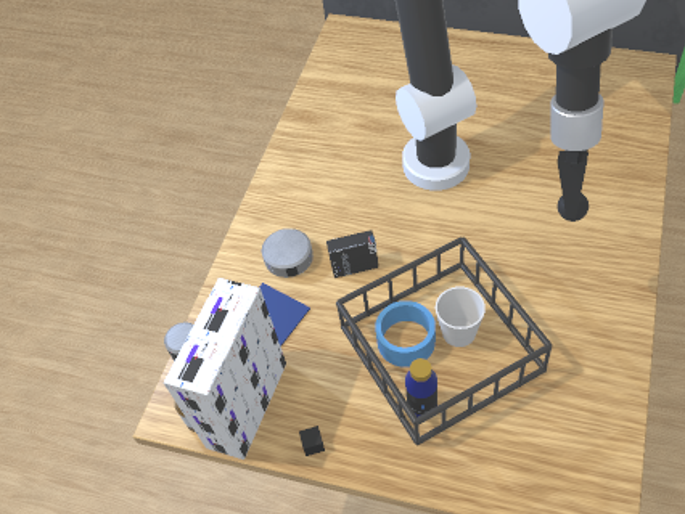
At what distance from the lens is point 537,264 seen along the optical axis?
51.12 inches

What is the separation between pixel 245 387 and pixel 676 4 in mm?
1095

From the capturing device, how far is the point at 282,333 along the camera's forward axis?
1.268 meters

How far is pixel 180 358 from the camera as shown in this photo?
3.308 ft

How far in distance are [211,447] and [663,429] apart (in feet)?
3.599

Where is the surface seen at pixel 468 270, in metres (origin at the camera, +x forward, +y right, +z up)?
(1.291, 0.211, -0.023)

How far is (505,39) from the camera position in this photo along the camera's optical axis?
1.638 m

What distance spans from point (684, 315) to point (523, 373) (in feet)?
3.144

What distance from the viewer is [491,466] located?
3.620 ft

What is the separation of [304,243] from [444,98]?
33.6 cm

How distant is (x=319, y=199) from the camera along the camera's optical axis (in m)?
1.431

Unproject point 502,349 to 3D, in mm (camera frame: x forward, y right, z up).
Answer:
(1212, 253, -146)

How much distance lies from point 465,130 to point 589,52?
0.635 m

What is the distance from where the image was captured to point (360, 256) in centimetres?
129.0

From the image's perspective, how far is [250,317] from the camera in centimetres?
105.0

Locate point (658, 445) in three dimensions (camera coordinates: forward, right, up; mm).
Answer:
(1709, 714, -427)

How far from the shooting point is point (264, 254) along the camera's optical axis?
4.351 ft

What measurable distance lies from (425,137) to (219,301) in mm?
469
